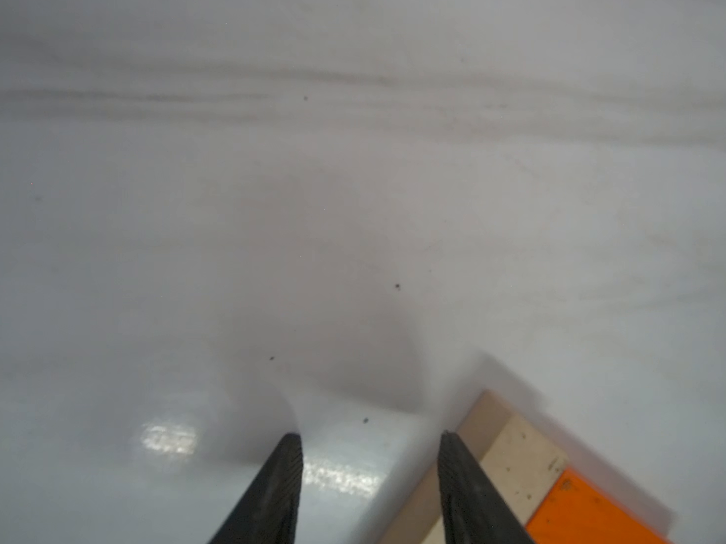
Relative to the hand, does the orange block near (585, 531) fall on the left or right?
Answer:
right
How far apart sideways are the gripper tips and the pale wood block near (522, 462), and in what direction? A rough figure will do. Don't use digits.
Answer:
two inches right
